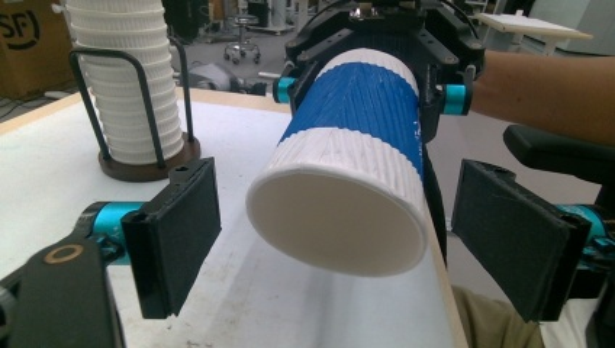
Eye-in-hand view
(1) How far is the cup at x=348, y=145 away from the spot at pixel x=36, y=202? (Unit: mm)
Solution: 326 millimetres
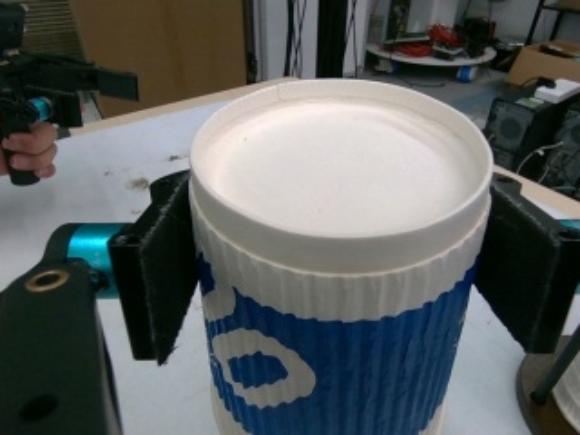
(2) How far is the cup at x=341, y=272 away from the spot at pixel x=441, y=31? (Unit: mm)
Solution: 3116 millimetres
